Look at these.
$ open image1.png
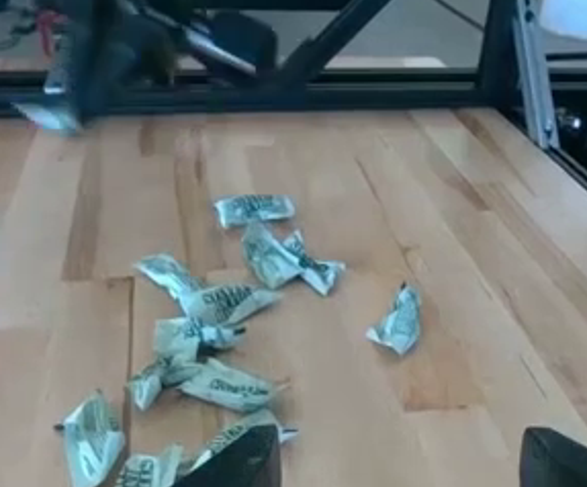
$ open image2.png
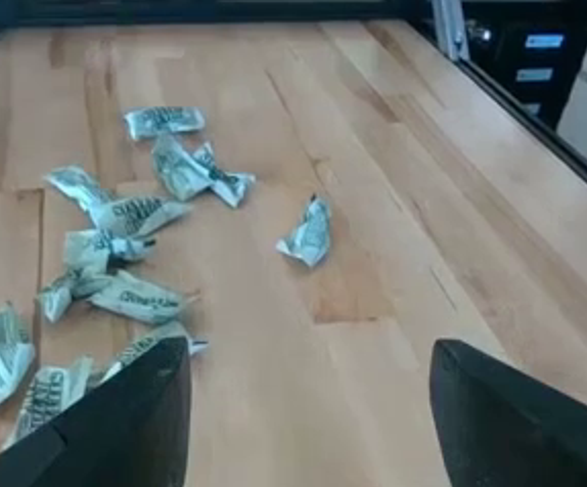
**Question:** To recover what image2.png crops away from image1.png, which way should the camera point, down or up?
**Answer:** Up.

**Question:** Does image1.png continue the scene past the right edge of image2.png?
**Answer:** No.

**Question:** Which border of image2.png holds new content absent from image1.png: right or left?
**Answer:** Right.

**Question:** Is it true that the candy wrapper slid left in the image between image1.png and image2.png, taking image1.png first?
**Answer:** Yes.

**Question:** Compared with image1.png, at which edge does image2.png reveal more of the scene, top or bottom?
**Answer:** Bottom.

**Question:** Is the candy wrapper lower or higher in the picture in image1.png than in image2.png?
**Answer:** Lower.

